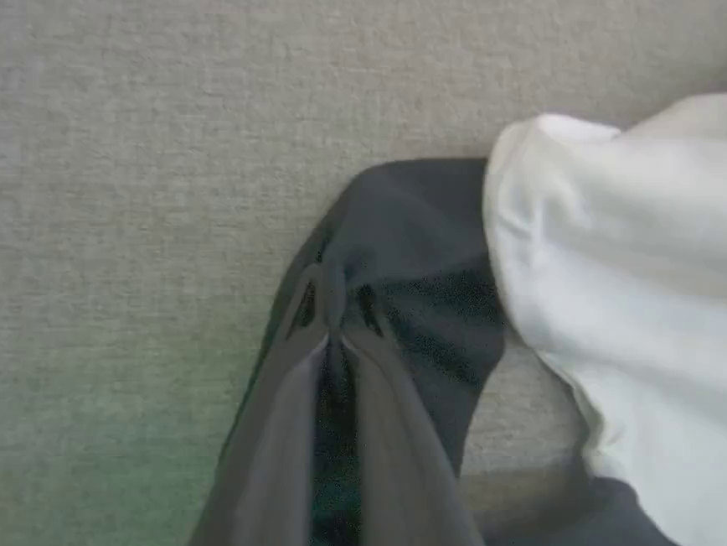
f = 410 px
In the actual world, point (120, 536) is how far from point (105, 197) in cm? 9.5 centimeters
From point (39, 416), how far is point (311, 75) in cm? 12.9 centimeters
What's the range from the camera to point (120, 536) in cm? 10.8 centimeters
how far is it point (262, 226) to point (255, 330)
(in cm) 3.1 centimeters
